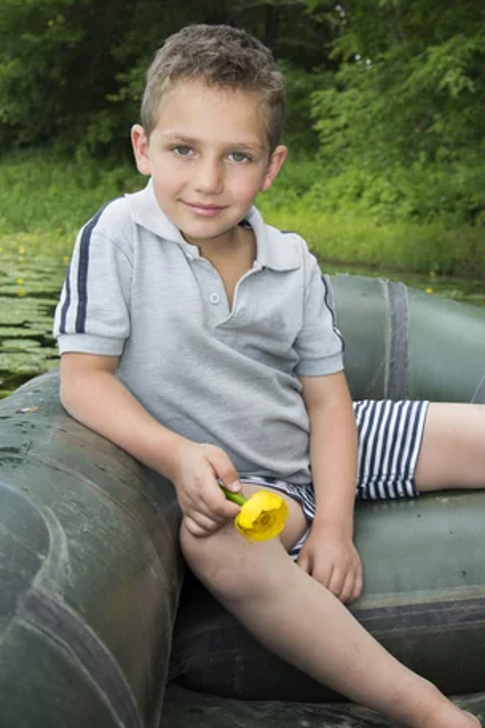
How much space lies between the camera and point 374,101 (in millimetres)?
7707

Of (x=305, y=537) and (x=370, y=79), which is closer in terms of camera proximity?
(x=305, y=537)

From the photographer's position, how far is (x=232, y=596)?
1238 mm

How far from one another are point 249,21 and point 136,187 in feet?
12.3

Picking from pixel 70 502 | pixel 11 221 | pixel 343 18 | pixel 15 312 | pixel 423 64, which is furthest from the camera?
pixel 343 18

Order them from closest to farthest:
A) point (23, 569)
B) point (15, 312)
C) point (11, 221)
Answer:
point (23, 569) → point (15, 312) → point (11, 221)

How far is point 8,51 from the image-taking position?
616 inches

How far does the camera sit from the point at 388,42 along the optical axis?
8.68 m

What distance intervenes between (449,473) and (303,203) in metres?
10.4

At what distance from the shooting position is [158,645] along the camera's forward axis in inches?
41.5

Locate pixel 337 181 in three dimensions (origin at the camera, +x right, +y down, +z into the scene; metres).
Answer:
(1.15, -2.22, 11.82)

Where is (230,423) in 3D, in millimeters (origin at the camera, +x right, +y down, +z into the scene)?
(-18, 88, 1441)

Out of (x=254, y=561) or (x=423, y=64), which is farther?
(x=423, y=64)

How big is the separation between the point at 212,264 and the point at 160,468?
0.36 meters

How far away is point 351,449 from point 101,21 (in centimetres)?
1537

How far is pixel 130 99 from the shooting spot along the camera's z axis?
15.6 m

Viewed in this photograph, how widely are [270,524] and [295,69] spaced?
14564 mm

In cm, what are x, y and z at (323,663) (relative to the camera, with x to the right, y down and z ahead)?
(10, 37, 120)

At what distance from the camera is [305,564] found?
4.39 feet

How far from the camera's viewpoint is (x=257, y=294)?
148 cm

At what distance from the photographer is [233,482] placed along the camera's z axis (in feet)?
3.88

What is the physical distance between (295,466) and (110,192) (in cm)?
1276
